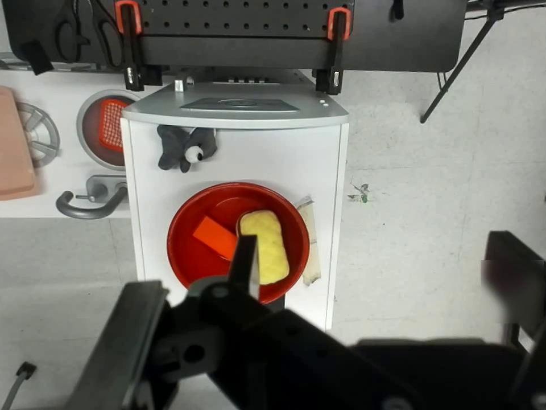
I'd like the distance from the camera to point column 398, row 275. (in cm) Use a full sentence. The distance from the camera to point column 398, row 275 is 149.4 cm.
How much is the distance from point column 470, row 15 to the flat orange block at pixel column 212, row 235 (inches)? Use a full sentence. The 3D distance between point column 470, row 15 and the flat orange block at pixel column 212, row 235 comes to 34.7 in.
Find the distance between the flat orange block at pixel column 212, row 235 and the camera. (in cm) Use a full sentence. Relative to the camera, the flat orange block at pixel column 212, row 235 sits at a depth of 50.1 cm.
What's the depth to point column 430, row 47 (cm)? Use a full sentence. The distance between the lens and point column 430, row 47 is 55.8 cm.
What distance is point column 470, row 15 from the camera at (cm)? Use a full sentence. The estimated depth of point column 470, row 15 from the camera is 98.1 cm.
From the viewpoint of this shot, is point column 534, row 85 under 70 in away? yes
